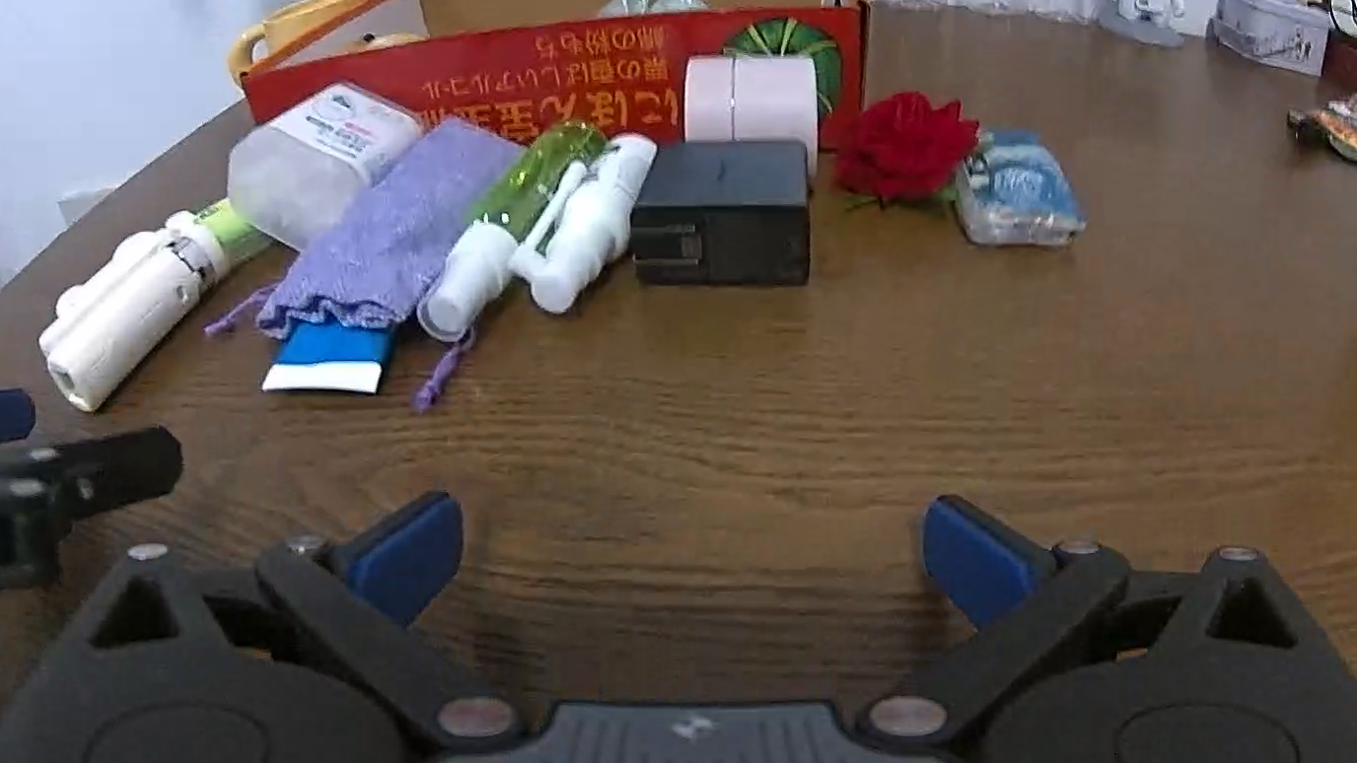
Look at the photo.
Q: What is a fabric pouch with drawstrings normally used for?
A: Holding small items
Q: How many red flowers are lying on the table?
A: There is one red flower.
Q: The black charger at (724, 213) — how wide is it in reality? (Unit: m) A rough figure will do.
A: 0.06 m.
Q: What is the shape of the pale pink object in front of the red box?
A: A cylinder
